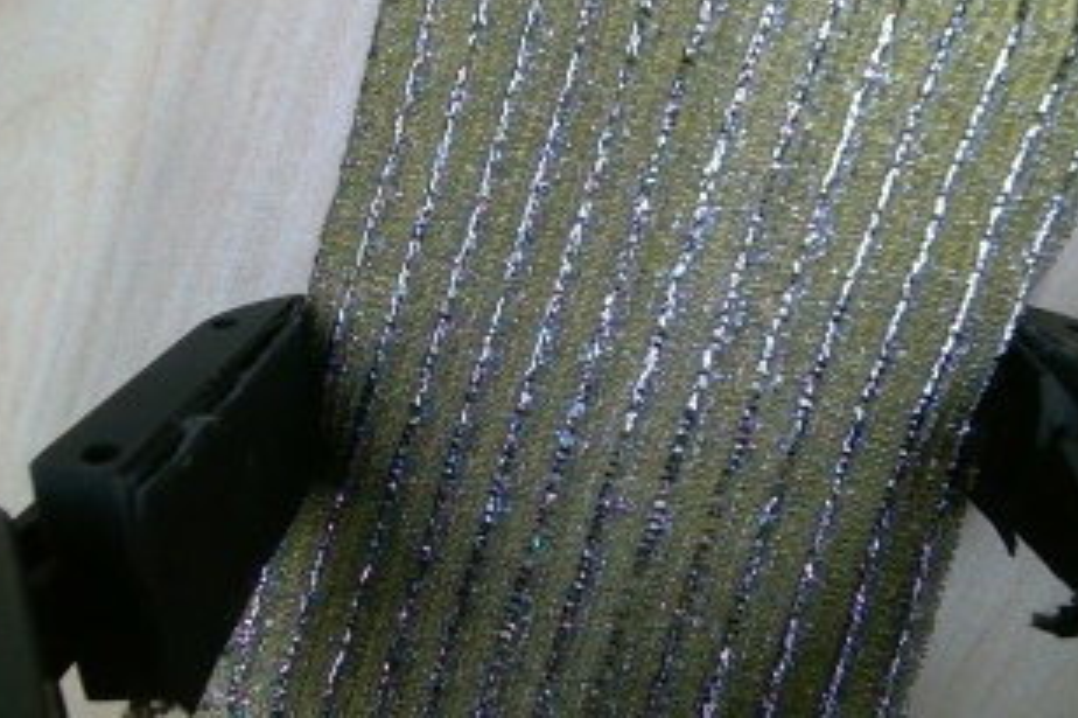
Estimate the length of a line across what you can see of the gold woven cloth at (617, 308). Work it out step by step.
Physical size: about 7.4 cm
Edges: (324, 236), (973, 395)
Apparent size = sqrt((973 - 324)^2 + (395 - 236)^2) = 668 px
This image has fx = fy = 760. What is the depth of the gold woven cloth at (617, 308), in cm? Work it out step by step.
Distance = focal length * physical size / apparent size = 760 * 7.4 / 668 = 8.4 cm
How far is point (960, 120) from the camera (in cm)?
7.6
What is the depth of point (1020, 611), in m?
0.10
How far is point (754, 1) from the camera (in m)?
0.08
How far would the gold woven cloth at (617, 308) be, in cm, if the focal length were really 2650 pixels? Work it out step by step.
Distance = focal length * physical size / apparent size = 2650 * 7.4 / 668 = 29.4 cm
